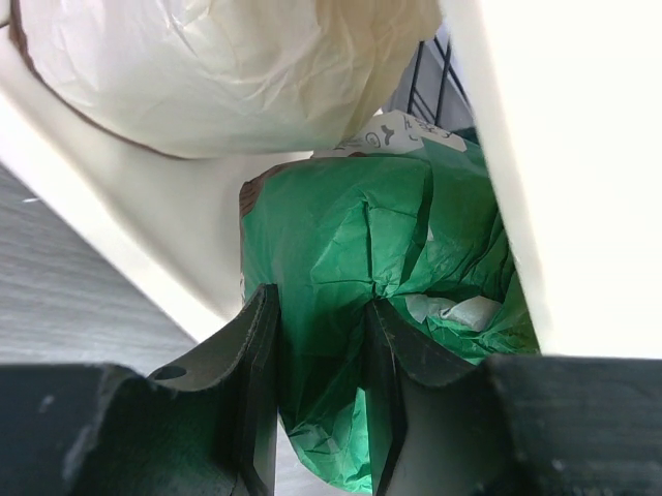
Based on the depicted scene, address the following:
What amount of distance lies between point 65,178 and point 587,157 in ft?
0.65

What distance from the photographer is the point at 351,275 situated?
11.4 cm

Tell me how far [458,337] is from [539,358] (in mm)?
96

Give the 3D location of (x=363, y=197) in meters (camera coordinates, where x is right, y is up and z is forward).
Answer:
(0.009, 0.015, 0.116)

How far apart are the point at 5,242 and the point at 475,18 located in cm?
21.1

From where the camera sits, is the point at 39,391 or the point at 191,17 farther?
the point at 191,17

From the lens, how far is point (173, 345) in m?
0.24

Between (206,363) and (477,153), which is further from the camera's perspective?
(477,153)

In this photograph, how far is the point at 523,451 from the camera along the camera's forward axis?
33mm

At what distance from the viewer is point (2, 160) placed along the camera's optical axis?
0.17m

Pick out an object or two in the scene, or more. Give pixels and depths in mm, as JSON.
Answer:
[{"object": "green roll", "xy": [414, 238], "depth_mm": 120}, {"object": "bottom panel", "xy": [155, 227], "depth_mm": 210}, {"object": "cream roll", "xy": [207, 72], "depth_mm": 116}]

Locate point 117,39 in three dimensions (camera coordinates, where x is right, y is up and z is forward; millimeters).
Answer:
(-64, 63, 120)

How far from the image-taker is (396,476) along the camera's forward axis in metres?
0.08

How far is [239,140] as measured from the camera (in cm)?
15.1

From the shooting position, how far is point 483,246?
0.13m

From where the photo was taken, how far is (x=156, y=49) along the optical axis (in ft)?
0.37

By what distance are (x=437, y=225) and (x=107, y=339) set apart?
18.6 centimetres
